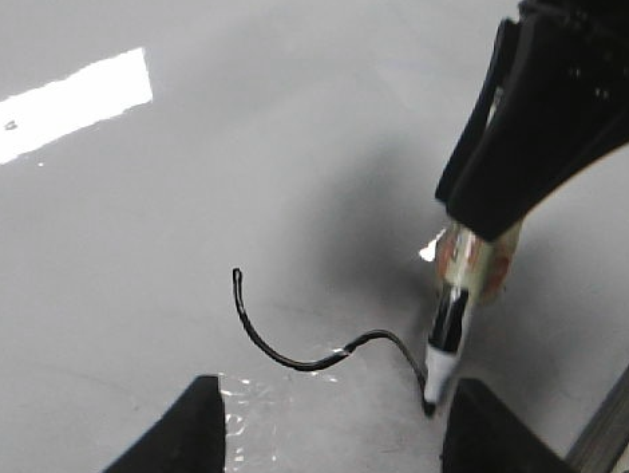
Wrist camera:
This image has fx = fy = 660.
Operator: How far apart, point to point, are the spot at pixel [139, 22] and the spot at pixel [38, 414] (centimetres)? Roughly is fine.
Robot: 17 centimetres
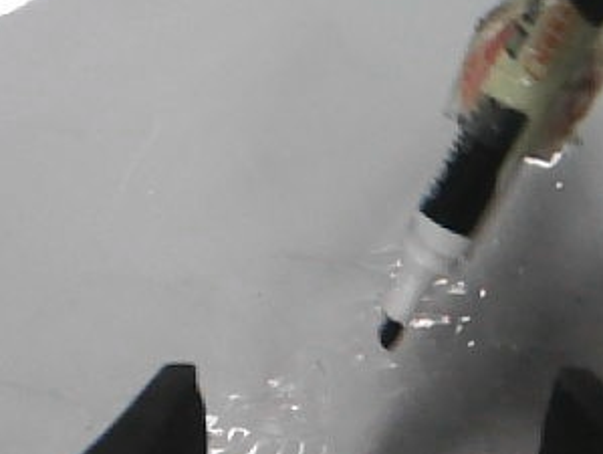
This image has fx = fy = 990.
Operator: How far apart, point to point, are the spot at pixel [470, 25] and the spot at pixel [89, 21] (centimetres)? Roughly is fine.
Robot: 12 centimetres
